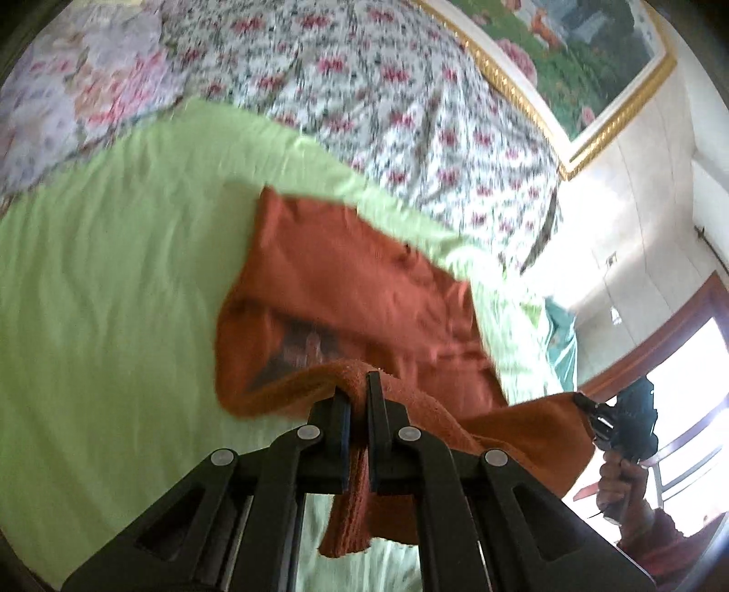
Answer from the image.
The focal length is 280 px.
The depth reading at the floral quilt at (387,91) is 42.0 cm.
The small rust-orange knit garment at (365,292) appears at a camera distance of 40.5 cm.
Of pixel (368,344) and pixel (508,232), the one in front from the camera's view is pixel (368,344).
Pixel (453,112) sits 46.5 cm from the camera.
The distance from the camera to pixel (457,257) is 67.8 cm.
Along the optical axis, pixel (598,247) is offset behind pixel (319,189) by 61.9 cm.
